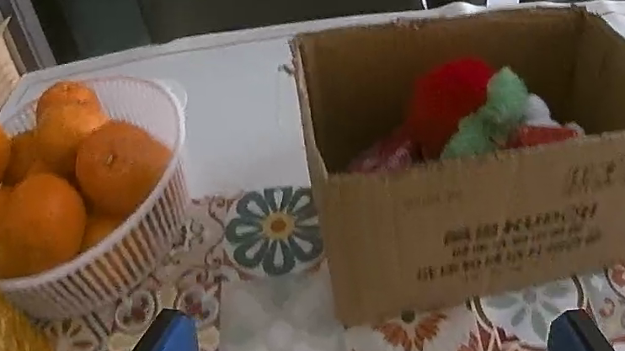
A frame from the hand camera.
Operator: Which side edge, right or left, would the brown cardboard box @ column 488, row 213 leave the frame through if it took the longest horizontal path out? Format: JSON
Robot: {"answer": "left"}
Operator: Which is less likely to get stuck when fed through a small hole, the red plush @ column 451, row 99 or the brown cardboard box @ column 488, row 213? Format: JSON
Robot: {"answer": "the red plush"}
Operator: If told to leave out the wider object, which of the red plush @ column 451, row 99 or the brown cardboard box @ column 488, row 213 would you keep? Format: JSON
Robot: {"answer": "the red plush"}
Operator: To group a napkin with the red plush @ column 451, row 99, which side of the photo, right or left, should it be placed on? Format: JSON
Robot: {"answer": "right"}
Operator: If this photo were rotated 180 degrees, which side would the red plush @ column 451, row 99 be on, left or right? Format: JSON
Robot: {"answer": "left"}
